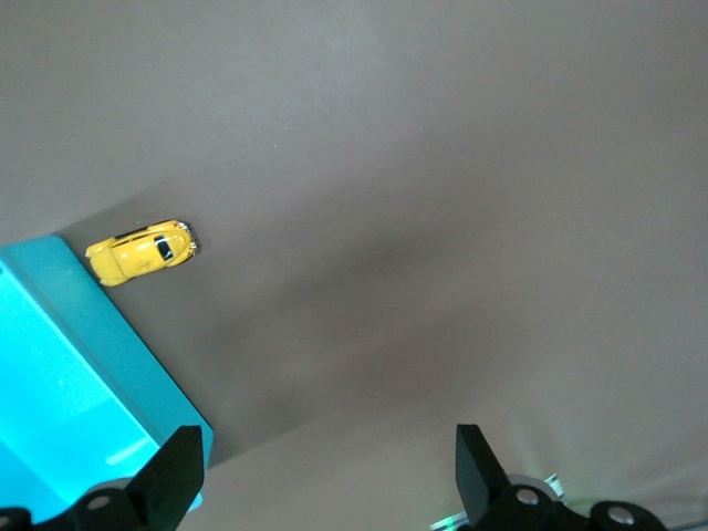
How far apart are the spot at pixel (40, 73) and the spot at pixel (40, 402) in real space, point to point, in mm? Roughly is fine. Don't use digits. Answer: three hundred sixty-seven millimetres
How far apart are the spot at pixel (298, 466) and the spot at pixel (585, 197) in real space, point to point, in mm? Roughly is fine. Don't use digits. Answer: four hundred ninety-four millimetres
How far apart are the spot at pixel (183, 259) and the spot at pixel (564, 387) in real space, point to point, in mm? Roughly is fine. Don't use digits. Answer: five hundred five millimetres
Judging by depth only, is the spot at pixel (298, 466) nearer to the viewer than the spot at pixel (585, 197)? True or false? Answer: false
Range to the spot at pixel (40, 73), in mm? Roughly is fine. Don't use digits. Answer: four hundred one millimetres
From the camera's point of view, which is nearer: the spot at pixel (183, 259) or the spot at pixel (564, 387)? Answer: the spot at pixel (183, 259)
Of the two, the spot at pixel (40, 402) and the spot at pixel (324, 120), which one is farther back? Answer: the spot at pixel (40, 402)
